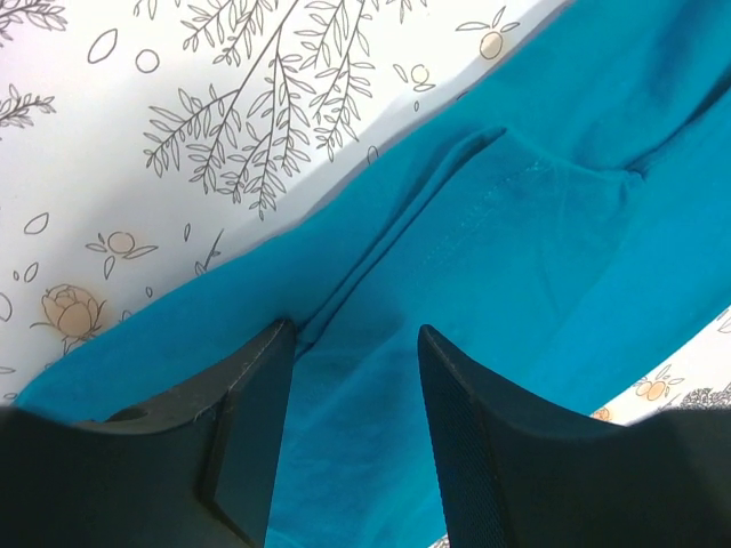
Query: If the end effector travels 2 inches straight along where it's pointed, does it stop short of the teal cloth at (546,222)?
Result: Nope.
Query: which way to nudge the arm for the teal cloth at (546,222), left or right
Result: Right.
